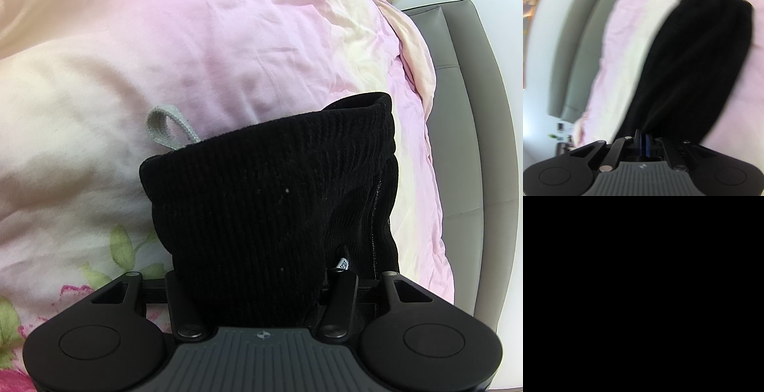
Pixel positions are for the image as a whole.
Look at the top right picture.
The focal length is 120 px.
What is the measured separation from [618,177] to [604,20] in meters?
0.98

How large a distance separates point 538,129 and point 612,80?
73.06 inches

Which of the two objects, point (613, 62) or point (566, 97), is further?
point (566, 97)

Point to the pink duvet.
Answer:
(754, 98)

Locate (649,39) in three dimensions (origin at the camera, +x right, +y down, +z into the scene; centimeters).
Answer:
(1.5, -16.1, 31.6)

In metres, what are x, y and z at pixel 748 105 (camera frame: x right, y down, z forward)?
(0.112, 0.007, 0.099)

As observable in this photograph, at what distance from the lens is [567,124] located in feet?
5.01

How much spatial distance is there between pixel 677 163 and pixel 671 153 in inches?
0.47

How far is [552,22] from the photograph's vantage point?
2.481 feet

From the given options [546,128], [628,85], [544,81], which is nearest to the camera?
[628,85]

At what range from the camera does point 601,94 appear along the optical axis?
64.5 centimetres

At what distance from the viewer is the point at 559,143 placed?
1698mm

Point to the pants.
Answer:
(704, 65)

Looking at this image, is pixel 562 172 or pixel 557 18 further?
pixel 557 18

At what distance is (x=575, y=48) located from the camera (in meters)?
0.89

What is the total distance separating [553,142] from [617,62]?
2.11 m

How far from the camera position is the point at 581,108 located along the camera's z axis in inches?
45.10

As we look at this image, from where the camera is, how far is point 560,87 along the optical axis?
106.8 cm

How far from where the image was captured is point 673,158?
0.06 meters
